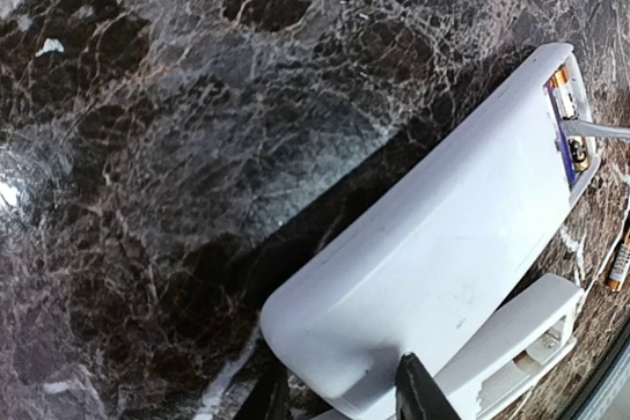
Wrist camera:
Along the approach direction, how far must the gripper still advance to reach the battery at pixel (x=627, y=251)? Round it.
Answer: Only counting the approach direction, the battery at pixel (x=627, y=251) is forward of the fingertip plane by 3 inches.
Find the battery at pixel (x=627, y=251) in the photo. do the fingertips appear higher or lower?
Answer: The fingertips are lower in the photo.
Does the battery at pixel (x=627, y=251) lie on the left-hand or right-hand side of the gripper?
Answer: To reach the battery at pixel (x=627, y=251), the hand has to go right.
